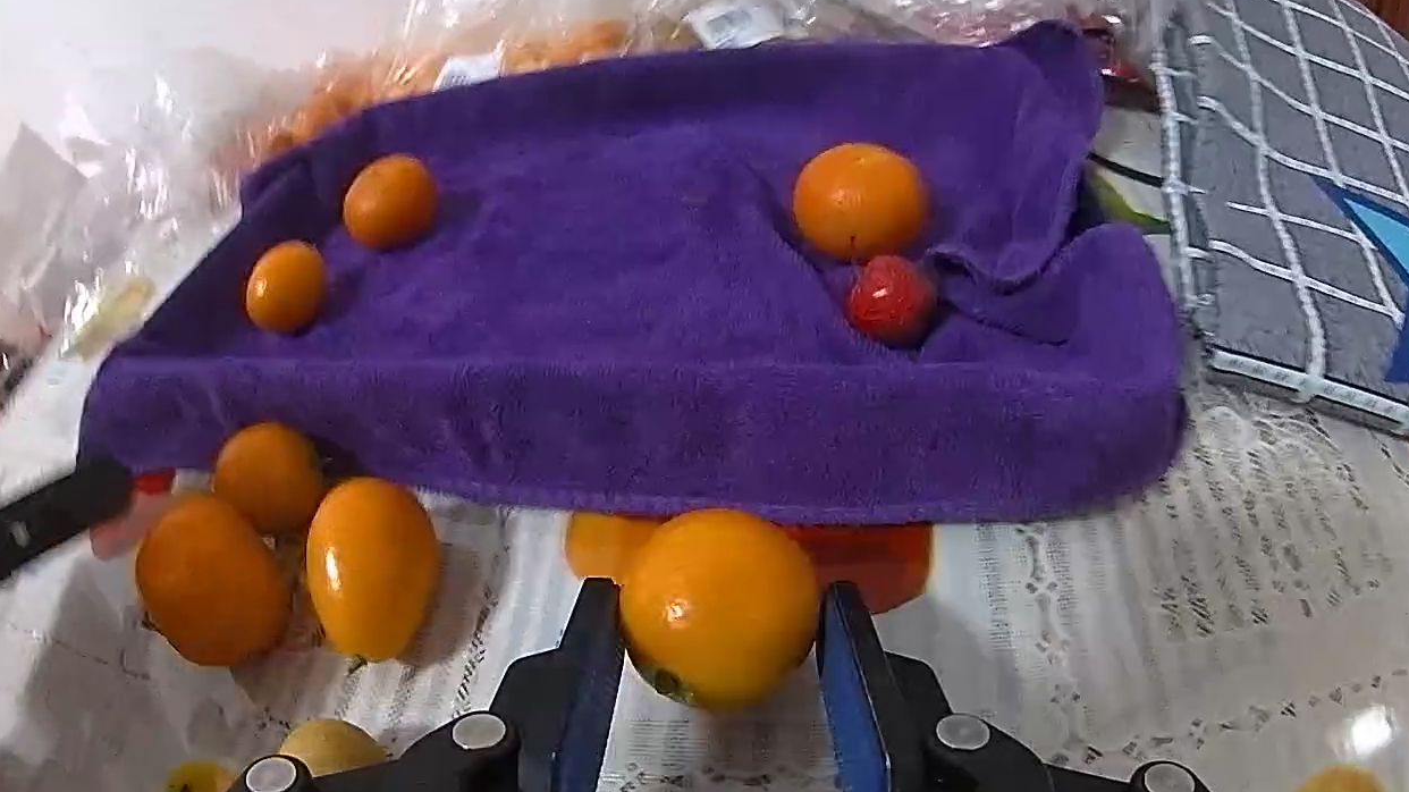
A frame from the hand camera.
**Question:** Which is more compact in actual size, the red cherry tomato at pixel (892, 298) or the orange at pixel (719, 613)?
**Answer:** red cherry tomato

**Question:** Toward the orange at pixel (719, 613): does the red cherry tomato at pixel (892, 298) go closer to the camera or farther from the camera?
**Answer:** closer

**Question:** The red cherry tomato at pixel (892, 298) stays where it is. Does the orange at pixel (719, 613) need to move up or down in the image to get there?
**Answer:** up

